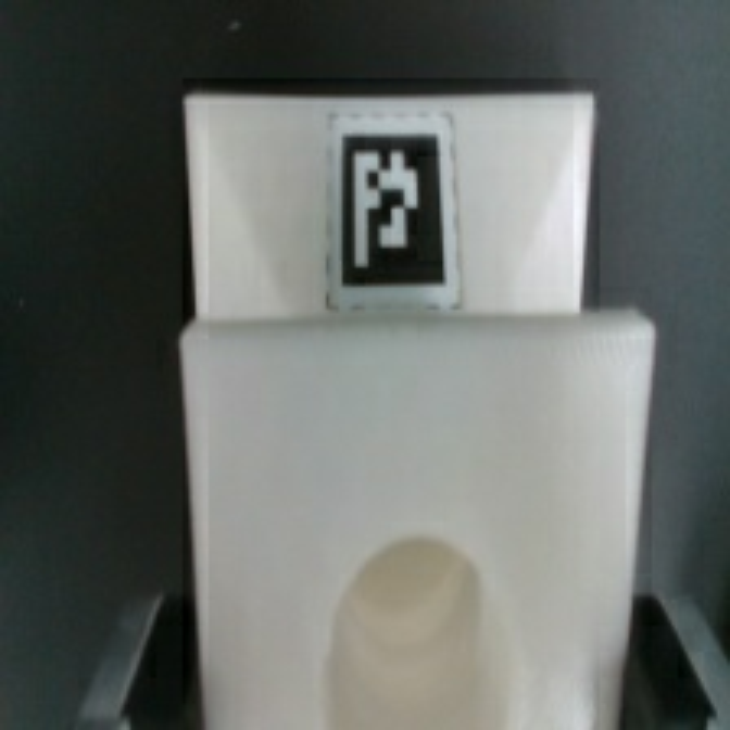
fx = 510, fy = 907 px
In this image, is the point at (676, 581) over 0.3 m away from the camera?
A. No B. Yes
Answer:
A
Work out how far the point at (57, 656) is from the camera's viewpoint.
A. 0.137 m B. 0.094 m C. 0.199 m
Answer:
A
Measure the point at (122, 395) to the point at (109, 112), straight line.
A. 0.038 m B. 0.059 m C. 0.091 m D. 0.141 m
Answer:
A
